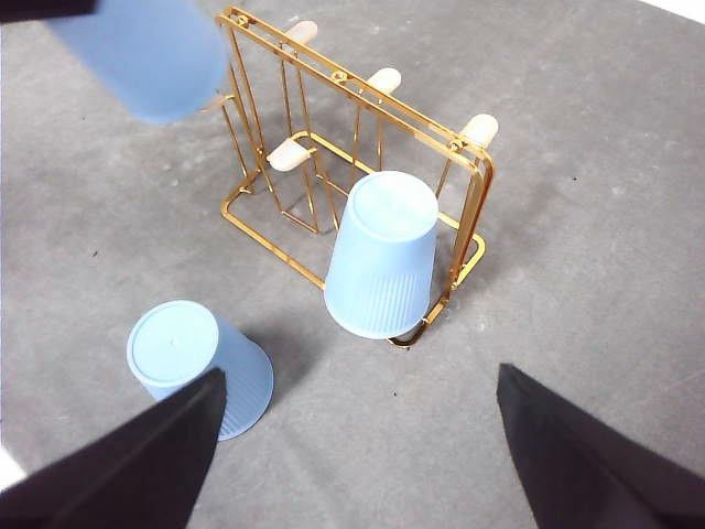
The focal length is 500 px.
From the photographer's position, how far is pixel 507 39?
0.582 m

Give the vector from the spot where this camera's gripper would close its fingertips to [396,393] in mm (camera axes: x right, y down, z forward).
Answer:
(26, 74, 270)

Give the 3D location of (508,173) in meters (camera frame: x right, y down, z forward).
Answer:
(0.145, -0.088, 0.491)

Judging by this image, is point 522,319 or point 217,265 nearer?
point 522,319

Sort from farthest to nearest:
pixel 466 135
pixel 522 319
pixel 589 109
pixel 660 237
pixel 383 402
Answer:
pixel 589 109, pixel 660 237, pixel 522 319, pixel 383 402, pixel 466 135

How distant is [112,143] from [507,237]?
414mm

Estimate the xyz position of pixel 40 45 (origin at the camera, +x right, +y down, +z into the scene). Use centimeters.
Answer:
(-38.9, -26.3, 60.1)

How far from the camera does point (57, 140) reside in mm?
528

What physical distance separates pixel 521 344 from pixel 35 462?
0.389 meters

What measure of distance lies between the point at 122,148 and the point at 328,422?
0.358m

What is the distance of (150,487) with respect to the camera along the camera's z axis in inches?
3.43

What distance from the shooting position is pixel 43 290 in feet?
1.462

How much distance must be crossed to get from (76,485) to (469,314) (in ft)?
1.227

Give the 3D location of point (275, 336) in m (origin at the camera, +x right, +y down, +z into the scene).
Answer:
(-0.072, 0.062, 0.419)

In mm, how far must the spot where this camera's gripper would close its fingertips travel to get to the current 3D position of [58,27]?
151

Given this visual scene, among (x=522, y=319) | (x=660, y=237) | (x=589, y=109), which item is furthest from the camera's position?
(x=589, y=109)

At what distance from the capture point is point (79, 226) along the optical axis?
47.7 cm

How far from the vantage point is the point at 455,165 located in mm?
498

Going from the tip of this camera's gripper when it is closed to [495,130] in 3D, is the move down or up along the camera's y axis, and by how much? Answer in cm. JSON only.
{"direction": "up", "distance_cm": 11.8}

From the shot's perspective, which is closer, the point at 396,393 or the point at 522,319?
the point at 396,393

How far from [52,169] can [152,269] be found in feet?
0.566

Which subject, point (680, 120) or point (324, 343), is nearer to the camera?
point (324, 343)

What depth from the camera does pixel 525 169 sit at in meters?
0.492

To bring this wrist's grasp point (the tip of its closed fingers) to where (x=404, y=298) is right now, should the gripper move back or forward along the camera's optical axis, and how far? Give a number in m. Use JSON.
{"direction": "forward", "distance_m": 0.201}

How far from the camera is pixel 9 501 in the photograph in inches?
2.73

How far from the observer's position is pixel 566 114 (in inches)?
20.65

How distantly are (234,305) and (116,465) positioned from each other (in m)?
0.362
